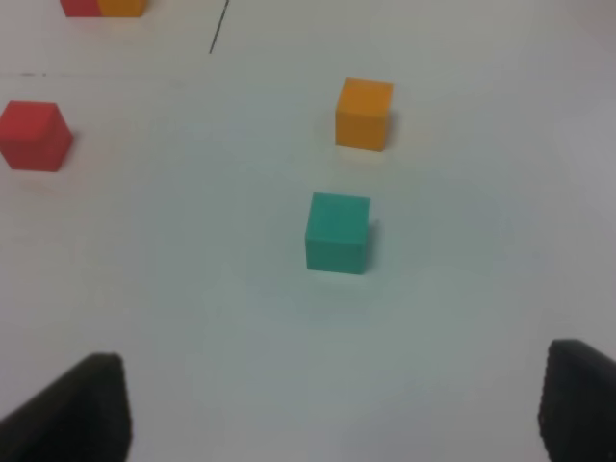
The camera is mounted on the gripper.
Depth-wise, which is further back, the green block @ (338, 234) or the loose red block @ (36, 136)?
The loose red block.
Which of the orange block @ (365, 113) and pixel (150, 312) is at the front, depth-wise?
Pixel (150, 312).
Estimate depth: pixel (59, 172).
Around 482 mm.
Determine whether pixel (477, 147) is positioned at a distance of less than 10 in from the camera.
Nope.
